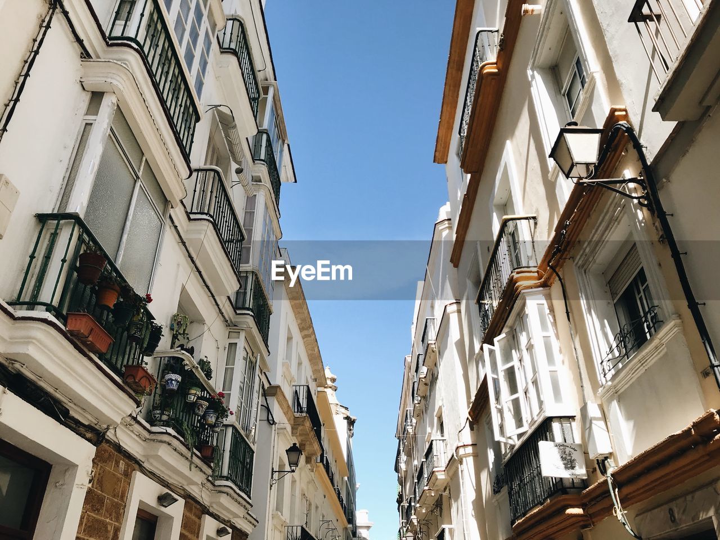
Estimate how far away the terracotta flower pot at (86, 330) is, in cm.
403.9
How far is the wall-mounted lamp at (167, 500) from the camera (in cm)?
630.1
